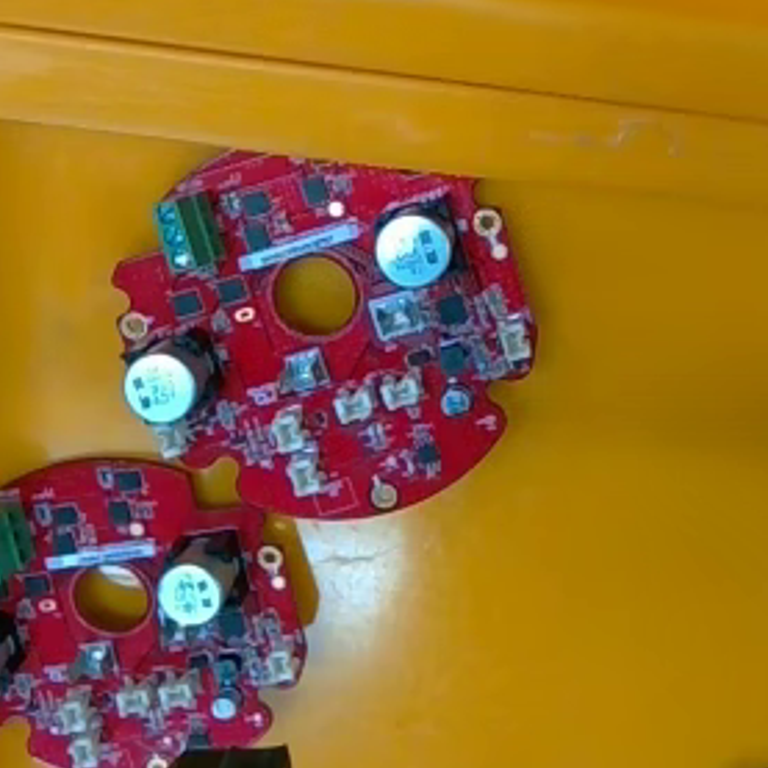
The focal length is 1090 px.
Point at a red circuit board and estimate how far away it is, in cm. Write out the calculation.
Position in the image: (76, 694)
Endpoints: (21, 652), (282, 558)
Apparent span = √((282 − 21)² + (652 − 558)²) = 277 px
True span ≈ 7.3 cm
Depth = focal length × true span / apparent span = 1090 × 7.3 / 277 = 28.7 cm
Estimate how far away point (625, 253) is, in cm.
25.3
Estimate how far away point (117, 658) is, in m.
0.279
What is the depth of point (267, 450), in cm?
25.3
